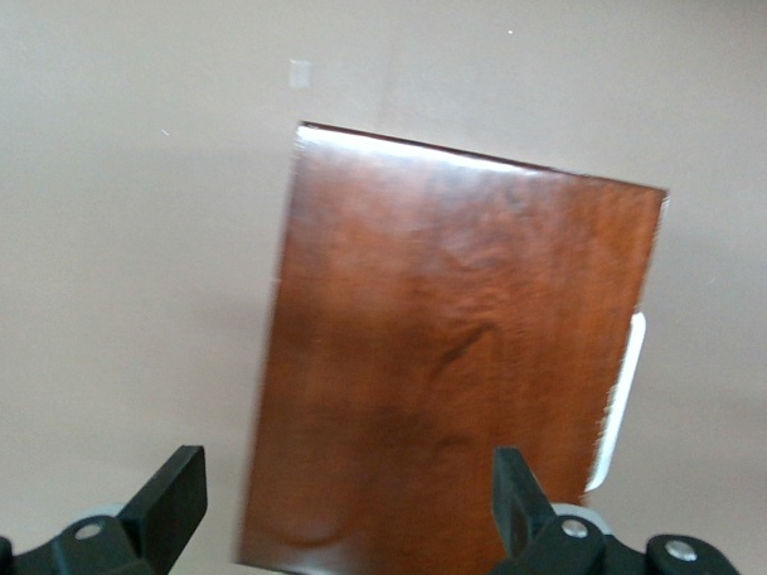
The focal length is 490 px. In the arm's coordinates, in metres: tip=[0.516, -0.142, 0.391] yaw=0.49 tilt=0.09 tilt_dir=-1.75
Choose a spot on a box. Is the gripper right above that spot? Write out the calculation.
Box: at (451, 348)
Going straight down, the gripper lands at: (381, 321)
Gap right in the picture ≈ 0.050 m
Gap up in the picture ≈ -0.021 m
Picture right, in the arm's axes = (cos(yaw), sin(yaw)) = (cos(0.49), sin(0.49)) = (0.882, 0.471)
Picture up, in the arm's axes = (-sin(yaw), cos(yaw)) = (-0.471, 0.882)
Move = gap right * picture right + gap up * picture up = 0.050 * (0.882, 0.471) + (-0.021) * (-0.471, 0.882) = (0.054, 0.005) m
New position = tip + move = (0.516, -0.142) + (0.054, 0.005) = (0.570, -0.137) m
Length of the move = sqrt(0.054^2 + 0.005^2) = 0.054 m
Lined up (within 0.02 m)? 0.054 >= 0.02, so no
